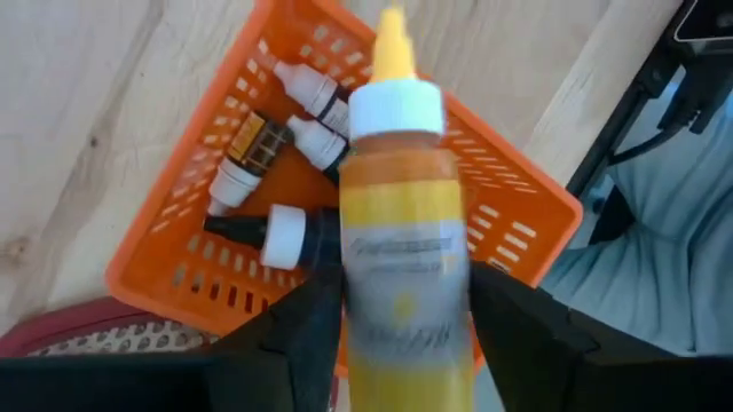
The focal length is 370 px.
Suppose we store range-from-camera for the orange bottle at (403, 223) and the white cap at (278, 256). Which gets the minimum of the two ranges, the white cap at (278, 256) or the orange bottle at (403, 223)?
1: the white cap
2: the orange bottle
2

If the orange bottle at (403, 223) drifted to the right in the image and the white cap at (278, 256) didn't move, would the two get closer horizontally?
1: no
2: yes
1

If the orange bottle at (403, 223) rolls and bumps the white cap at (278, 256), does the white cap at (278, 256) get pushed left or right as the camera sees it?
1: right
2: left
2

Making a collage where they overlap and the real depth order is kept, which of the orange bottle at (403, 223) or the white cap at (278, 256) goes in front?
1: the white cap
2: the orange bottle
2

